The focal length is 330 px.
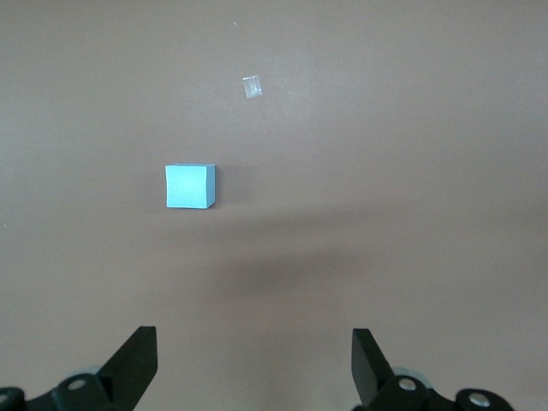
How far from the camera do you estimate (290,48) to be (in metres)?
0.497

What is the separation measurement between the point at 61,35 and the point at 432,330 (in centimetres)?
77.3

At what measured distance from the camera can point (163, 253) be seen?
1.854 feet

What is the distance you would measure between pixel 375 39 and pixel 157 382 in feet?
2.282

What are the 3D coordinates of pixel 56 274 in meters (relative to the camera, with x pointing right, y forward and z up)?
(-0.387, 0.577, -0.114)

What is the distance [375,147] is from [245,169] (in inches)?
8.25

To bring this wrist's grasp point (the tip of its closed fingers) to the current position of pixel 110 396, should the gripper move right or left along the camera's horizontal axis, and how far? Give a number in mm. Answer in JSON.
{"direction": "left", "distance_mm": 46}

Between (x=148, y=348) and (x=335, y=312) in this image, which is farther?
(x=335, y=312)

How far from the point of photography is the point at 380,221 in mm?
546

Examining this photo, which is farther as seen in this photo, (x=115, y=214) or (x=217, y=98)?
(x=115, y=214)

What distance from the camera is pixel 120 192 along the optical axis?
1.791ft

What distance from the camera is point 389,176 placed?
532 mm

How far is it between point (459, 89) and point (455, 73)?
25mm

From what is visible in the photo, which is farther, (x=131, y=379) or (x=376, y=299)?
(x=376, y=299)

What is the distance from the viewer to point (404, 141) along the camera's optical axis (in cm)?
52.0

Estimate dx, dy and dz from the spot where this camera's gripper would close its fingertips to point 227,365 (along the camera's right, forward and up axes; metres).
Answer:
(-0.080, 0.440, -0.223)

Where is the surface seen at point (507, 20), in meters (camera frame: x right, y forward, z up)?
(0.338, 0.483, 0.277)

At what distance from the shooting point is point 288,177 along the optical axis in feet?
1.757

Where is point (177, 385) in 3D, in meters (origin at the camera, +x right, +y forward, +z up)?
(-0.185, 0.616, -0.330)

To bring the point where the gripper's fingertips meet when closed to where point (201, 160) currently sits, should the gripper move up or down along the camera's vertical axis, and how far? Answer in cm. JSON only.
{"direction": "up", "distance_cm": 14.0}

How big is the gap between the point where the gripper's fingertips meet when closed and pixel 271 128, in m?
0.404

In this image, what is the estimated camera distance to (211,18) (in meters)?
0.492

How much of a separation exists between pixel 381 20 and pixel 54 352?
79.4 cm

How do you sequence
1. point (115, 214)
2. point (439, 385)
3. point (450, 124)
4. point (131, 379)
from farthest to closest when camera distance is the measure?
point (439, 385), point (115, 214), point (450, 124), point (131, 379)

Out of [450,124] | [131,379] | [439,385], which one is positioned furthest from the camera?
[439,385]

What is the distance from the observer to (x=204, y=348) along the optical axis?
599mm

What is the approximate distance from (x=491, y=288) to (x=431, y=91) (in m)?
0.349
